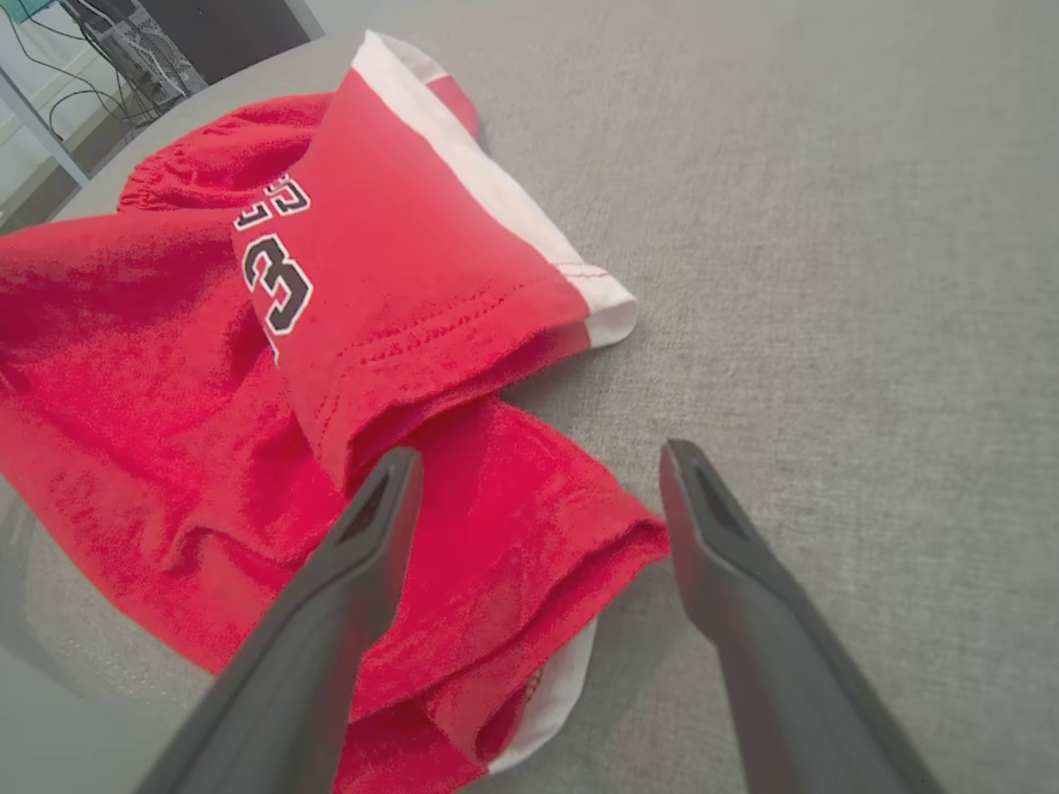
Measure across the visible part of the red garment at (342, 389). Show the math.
Real size ~ 16.0 cm
Opposite edges: (101, 589), (546, 221)
Apparent size = sqrt((546 - 101)**2 + (589 - 221)**2) = 577 px
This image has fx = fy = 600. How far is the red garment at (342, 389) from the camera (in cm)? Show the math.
Depth = focal length * real size / apparent size = 600 * 16.0 / 577 = 16.6 cm
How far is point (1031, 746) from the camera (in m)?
0.089
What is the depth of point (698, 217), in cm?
16.6
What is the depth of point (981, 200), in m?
0.131
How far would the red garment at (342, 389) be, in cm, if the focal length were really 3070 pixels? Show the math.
Depth = focal length * real size / apparent size = 3070 * 16.0 / 577 = 85.1 cm
